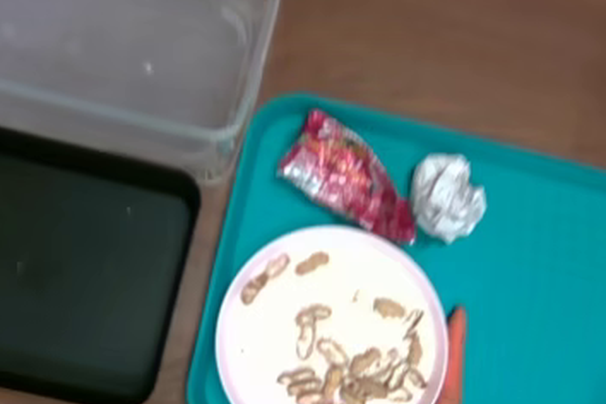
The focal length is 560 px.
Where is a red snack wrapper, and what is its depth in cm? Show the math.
Position in the image: (331, 165)
Edge pixels: (298, 140), (415, 228)
Apparent size = sqrt((415 - 298)^2 + (228 - 140)^2) = 146 px
Real size: about 12.1 cm
Depth = focal length * real size / apparent size = 560 * 12.1 / 146 = 46.4 cm
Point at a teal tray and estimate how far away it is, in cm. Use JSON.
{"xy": [543, 274], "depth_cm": 49.6}
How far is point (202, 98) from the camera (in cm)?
48.1
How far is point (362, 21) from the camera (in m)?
0.523
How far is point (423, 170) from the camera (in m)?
0.469
